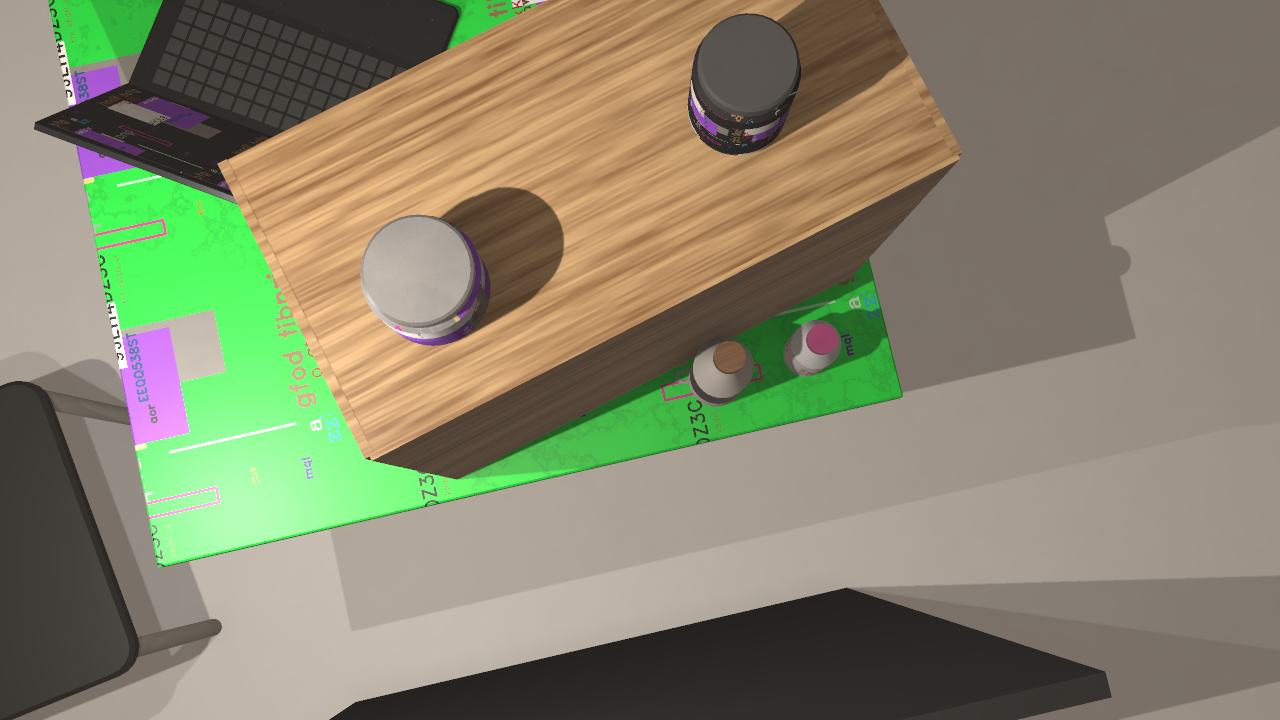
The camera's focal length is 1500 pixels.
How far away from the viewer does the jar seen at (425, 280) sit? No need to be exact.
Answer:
1.0 metres
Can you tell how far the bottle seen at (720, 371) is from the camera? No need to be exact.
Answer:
1.4 metres
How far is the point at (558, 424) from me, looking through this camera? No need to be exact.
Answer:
1.6 metres
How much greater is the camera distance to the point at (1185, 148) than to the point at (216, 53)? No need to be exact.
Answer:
1.0 metres
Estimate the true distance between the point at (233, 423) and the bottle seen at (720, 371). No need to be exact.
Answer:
0.6 metres
